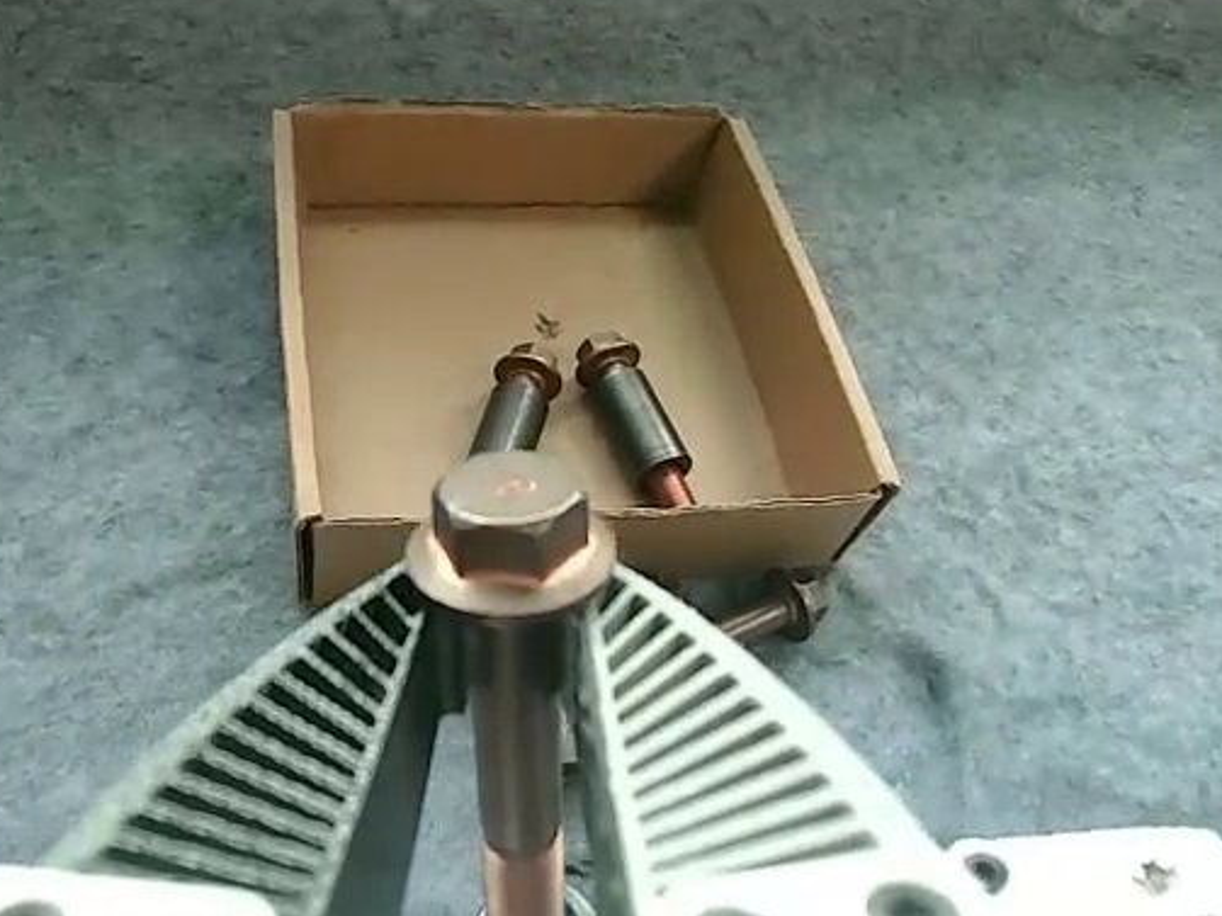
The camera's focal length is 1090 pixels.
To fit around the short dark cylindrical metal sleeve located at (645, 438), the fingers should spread 17 millimetres.
